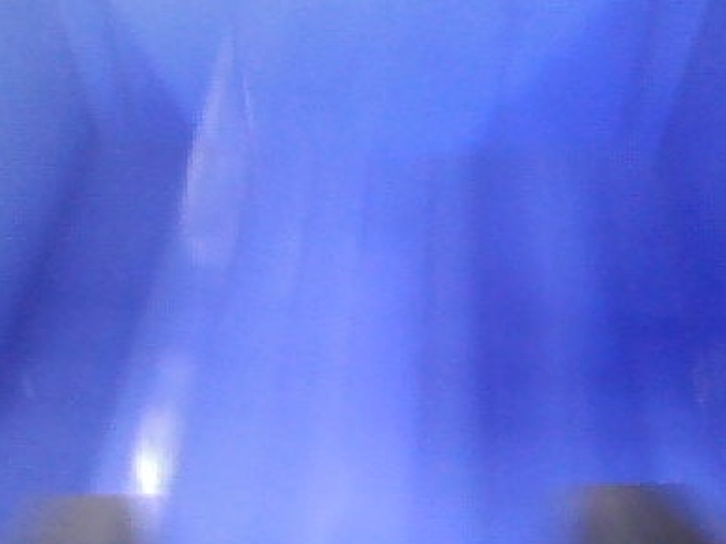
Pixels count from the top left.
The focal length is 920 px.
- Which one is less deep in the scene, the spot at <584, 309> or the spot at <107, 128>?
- Going with the spot at <584, 309>.
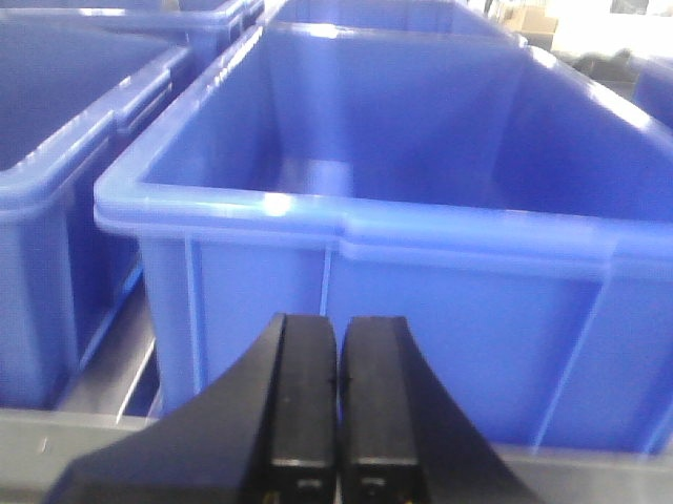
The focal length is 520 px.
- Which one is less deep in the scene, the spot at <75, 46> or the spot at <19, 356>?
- Going with the spot at <19, 356>.
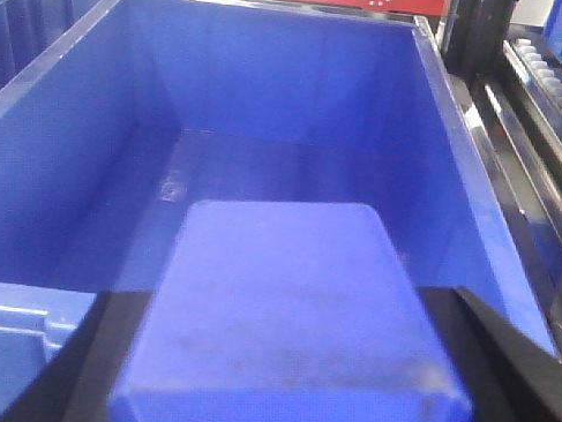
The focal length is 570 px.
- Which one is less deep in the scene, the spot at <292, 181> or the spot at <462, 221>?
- Going with the spot at <462, 221>.
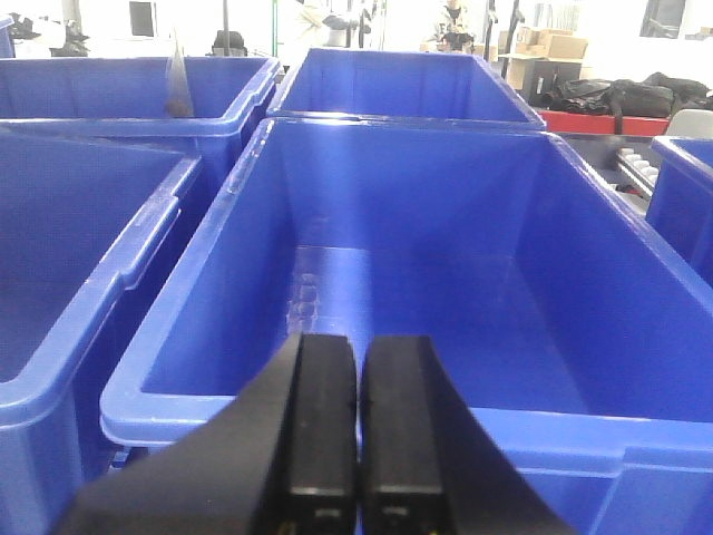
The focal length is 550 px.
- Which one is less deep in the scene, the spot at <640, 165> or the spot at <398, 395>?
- Going with the spot at <398, 395>.
